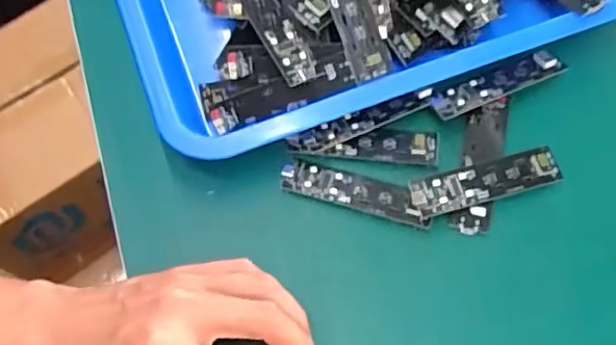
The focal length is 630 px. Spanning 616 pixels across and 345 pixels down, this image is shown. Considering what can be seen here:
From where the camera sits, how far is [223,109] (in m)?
0.390

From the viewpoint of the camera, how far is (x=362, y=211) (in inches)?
14.71

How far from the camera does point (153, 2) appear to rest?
462 mm

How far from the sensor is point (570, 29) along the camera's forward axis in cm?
37.9

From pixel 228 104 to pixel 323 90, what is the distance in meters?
0.059

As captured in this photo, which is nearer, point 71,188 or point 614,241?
point 614,241

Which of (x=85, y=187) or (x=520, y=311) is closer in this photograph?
(x=520, y=311)

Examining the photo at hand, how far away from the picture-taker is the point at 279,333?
1.035ft

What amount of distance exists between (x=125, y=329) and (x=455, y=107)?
0.739ft

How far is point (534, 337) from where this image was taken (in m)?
0.348

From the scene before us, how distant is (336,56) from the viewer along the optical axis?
379 millimetres

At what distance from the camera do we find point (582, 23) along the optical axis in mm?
380

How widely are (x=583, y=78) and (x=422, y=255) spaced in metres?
0.152

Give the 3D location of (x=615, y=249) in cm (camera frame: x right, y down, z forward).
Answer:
(17.8, 4.5, 36.6)

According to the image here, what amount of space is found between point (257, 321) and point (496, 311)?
0.451 feet

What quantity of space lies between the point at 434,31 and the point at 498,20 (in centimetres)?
3.9

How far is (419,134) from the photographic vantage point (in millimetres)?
385

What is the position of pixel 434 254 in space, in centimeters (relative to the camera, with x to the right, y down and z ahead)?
(7.3, 4.7, 36.6)

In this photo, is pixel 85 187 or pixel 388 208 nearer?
pixel 388 208

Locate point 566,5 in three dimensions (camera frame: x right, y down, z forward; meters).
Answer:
(0.159, -0.103, 0.390)

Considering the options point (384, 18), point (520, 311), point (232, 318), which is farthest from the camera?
point (384, 18)

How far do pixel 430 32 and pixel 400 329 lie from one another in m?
0.181

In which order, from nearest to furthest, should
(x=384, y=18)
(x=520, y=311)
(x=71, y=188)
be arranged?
(x=520, y=311), (x=384, y=18), (x=71, y=188)
